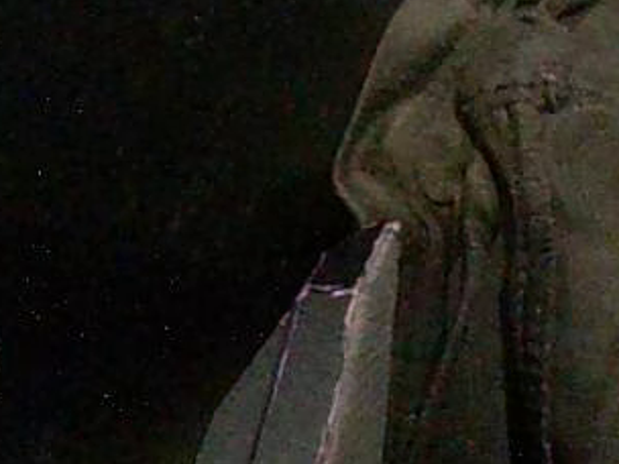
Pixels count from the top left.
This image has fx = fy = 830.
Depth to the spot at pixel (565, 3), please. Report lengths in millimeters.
~170 millimeters

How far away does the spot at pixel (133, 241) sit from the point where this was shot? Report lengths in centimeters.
~11.3 centimeters

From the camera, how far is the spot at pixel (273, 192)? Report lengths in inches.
~5.4 inches

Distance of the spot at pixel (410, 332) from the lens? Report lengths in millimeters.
~127 millimeters

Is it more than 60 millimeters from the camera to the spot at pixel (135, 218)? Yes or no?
Yes

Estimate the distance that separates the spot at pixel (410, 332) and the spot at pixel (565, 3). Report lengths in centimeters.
~8.7 centimeters

